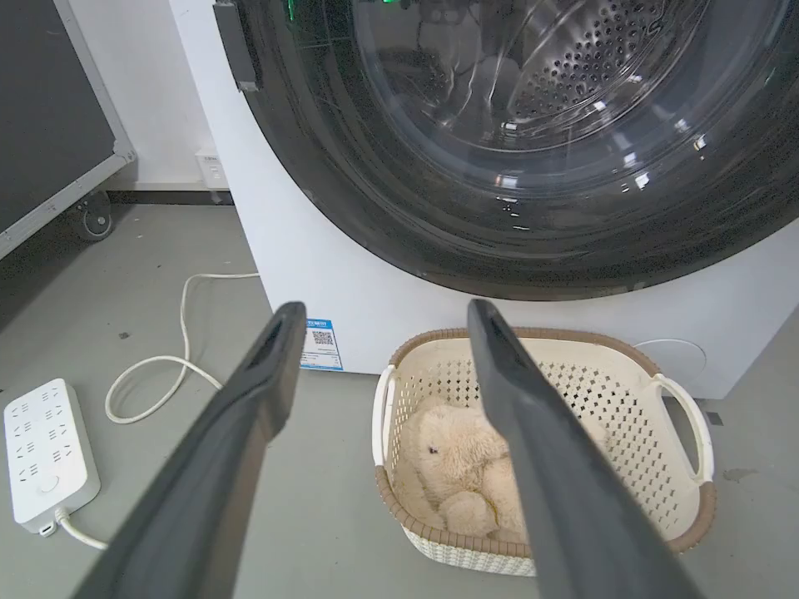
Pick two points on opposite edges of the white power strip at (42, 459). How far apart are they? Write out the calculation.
Physical size ~ 10.8 cm
Opposite edges: (9, 469), (89, 446)
Size in pixels = sqrt((89 - 9)**2 + (469 - 446)**2) = 83 px
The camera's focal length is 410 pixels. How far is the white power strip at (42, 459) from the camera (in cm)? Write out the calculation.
Distance from the camera = focal length * physical size / size in pixels = 410 * 10.8 / 83 = 53.3 cm
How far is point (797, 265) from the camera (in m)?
0.387
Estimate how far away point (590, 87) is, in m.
0.352
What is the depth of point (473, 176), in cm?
39.9
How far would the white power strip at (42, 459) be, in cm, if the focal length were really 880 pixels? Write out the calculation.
Distance from the camera = focal length * physical size / size in pixels = 880 * 10.8 / 83 = 114.5 cm
